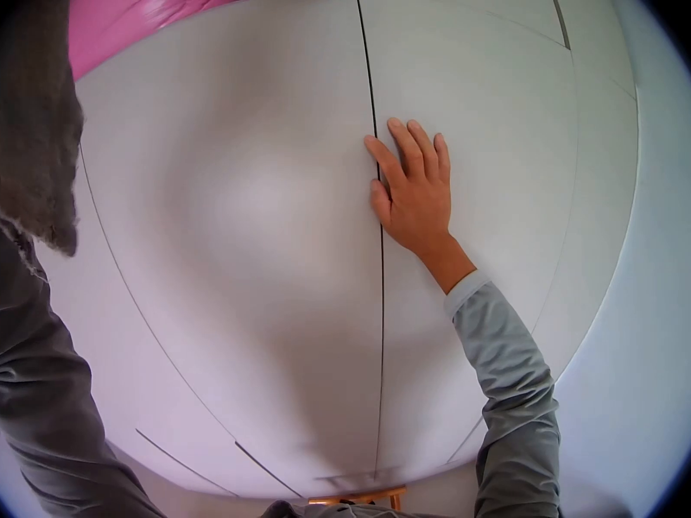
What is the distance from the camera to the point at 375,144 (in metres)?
0.29

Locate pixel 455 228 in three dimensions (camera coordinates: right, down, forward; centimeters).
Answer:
(15.5, -4.4, 35.2)

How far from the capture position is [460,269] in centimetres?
31.8

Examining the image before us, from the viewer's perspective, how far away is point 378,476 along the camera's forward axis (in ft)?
3.21

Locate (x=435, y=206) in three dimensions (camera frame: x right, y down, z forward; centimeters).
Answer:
(11.5, -6.6, 32.1)

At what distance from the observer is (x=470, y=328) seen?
0.29 metres

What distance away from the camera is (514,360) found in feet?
0.80

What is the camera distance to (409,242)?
1.119ft

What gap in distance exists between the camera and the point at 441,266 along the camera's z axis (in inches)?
12.86

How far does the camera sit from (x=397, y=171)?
297 millimetres

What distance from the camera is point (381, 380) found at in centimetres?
53.6

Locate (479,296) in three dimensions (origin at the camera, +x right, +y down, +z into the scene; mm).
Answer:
(163, 45, 291)
